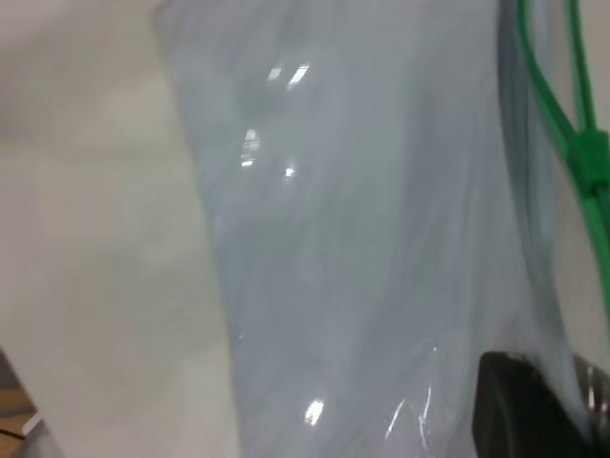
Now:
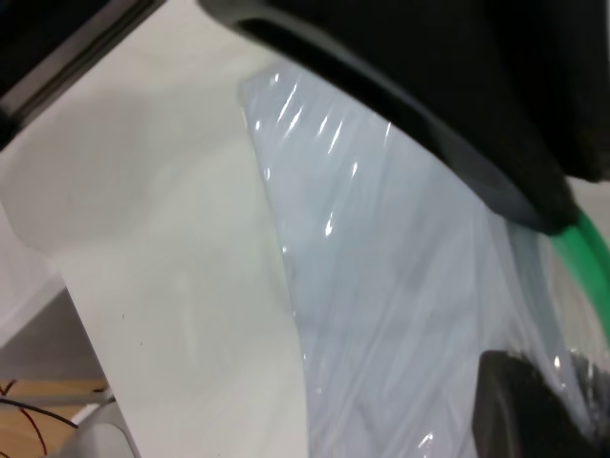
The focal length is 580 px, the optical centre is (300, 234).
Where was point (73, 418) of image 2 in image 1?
[23, 430]
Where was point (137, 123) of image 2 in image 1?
[35, 117]
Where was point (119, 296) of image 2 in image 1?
[36, 311]
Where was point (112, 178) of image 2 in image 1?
[14, 180]
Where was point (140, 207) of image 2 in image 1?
[48, 211]
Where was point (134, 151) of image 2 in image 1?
[35, 149]
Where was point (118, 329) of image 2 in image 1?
[38, 347]
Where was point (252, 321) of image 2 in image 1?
[184, 324]
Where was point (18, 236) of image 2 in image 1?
out of view
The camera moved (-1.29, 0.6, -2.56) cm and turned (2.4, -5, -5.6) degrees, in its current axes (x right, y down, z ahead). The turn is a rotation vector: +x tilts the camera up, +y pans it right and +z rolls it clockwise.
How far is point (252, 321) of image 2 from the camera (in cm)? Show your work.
Match in image 1: (184, 324)
Lens distortion: small
With the camera's turn undone = (184, 324) rotated by (-2.4, 5, 5.6) degrees = (226, 338)
Parallax in x = 226 - 252 = -26 px
Pixels from centre = 226 - 300 = -74 px
Depth = (focal length * move right - pixels from centre * move ahead) / parallax = (580 * (-1.29) - (-74) * (-2.56)) / (-26) = (-748.2 - 189.44) / (-26) = -937.64 / (-26) = 36.1 cm
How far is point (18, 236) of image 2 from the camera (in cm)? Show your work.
Match in image 1: out of view, so can't triangulate
Depth by eye: about 47.0 cm
